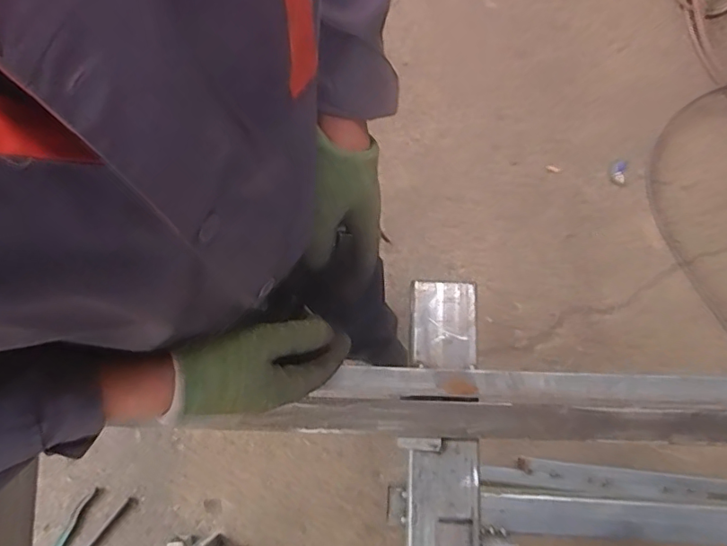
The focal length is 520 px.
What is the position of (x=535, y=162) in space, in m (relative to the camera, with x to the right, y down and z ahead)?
(0.519, -0.335, 1.560)

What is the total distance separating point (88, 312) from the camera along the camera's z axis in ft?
0.944

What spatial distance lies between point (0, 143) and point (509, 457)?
134.3 cm

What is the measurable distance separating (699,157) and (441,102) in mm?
810

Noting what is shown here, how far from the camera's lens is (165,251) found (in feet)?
0.923

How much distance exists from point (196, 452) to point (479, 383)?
1.059 metres

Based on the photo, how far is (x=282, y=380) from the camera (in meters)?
0.443

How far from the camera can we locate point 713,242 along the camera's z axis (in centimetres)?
153.9

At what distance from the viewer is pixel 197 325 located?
1.304 ft

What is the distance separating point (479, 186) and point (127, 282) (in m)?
1.383

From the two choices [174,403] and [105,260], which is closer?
[105,260]

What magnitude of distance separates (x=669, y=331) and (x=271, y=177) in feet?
4.779

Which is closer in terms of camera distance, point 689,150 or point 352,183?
point 352,183

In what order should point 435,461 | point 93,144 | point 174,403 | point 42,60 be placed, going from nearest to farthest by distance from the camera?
point 42,60 → point 93,144 → point 174,403 → point 435,461

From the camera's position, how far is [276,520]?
1.343m

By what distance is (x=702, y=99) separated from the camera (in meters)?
1.666

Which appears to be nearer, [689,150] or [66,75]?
[66,75]

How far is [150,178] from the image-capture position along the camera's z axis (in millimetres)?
228

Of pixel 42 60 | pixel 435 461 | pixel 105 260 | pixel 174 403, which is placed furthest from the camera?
pixel 435 461

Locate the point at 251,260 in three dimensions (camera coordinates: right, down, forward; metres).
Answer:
(-0.076, -0.008, 0.353)

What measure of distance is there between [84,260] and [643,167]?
5.527ft

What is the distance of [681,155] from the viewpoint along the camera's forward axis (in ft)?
5.211

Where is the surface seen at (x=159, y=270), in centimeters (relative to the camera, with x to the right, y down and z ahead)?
(-11.5, -0.1, 29.1)
